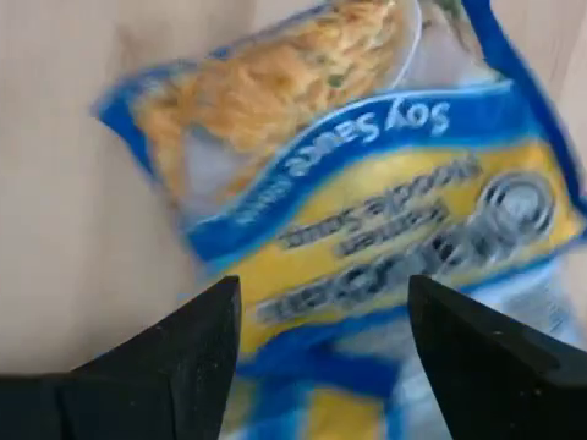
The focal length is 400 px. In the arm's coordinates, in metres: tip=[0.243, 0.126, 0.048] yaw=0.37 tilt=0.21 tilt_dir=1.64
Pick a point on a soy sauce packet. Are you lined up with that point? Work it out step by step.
Soy sauce packet: at (362, 207)
Where the gripper would land: (323, 274)
Offset right in the picture ~ 0.012 m
Offset up in the picture ~ 0.020 m
Picture right, in the arm's axes = (cos(yaw), sin(yaw)) = (cos(0.37), sin(0.37)) = (0.932, 0.362)
Picture up, in the arm's axes = (-sin(yaw), cos(yaw)) = (-0.362, 0.932)
Move = offset right * picture right + offset up * picture up = 0.012 * (0.932, 0.362) + 0.020 * (-0.362, 0.932) = (0.004, 0.023) m
New position = tip + move = (0.243, 0.126) + (0.004, 0.023) = (0.247, 0.149) m
Distance to move = sqrt(0.004**2 + 0.023**2) = 0.023 m
Lined up (within 0.02 m)? 0.023 >= 0.02, so no
